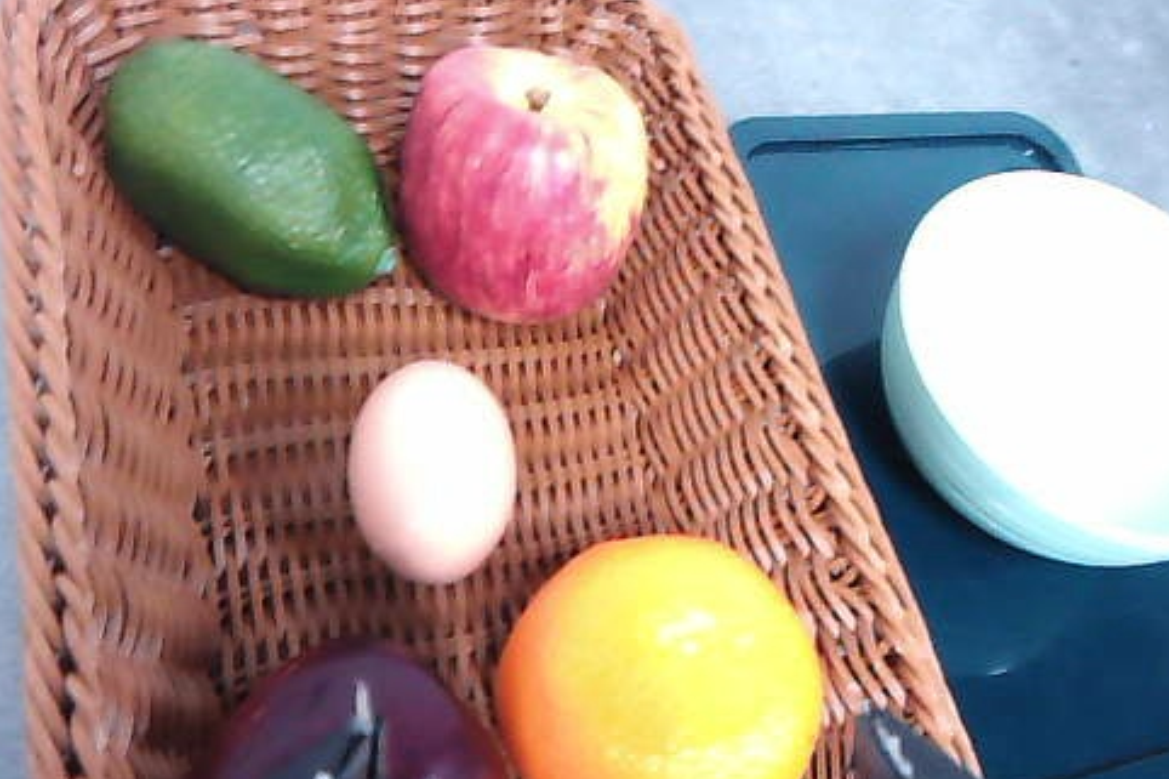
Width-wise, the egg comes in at 42mm.
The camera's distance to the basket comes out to 255mm.
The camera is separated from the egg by 273mm.
